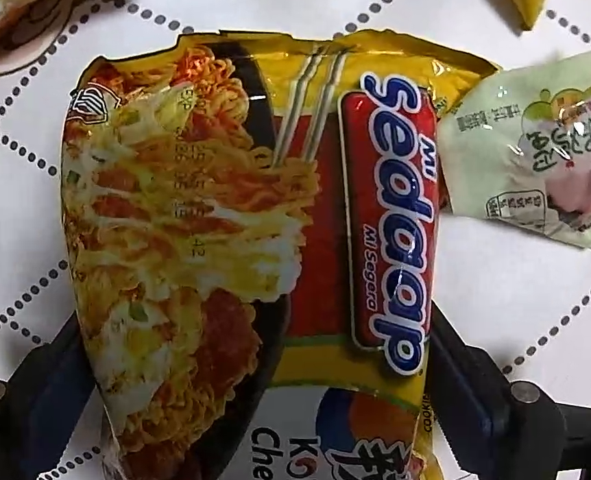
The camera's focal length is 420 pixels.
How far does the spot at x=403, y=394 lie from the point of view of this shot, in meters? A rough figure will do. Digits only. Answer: 0.08
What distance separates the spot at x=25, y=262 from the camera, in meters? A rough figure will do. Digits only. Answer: 0.15
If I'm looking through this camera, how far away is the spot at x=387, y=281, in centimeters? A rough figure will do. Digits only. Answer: 8
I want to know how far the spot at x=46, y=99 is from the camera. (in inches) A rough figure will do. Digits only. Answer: 5
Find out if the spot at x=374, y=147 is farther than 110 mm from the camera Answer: No
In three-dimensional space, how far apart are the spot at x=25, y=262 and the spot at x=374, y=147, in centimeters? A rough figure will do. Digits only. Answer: 14
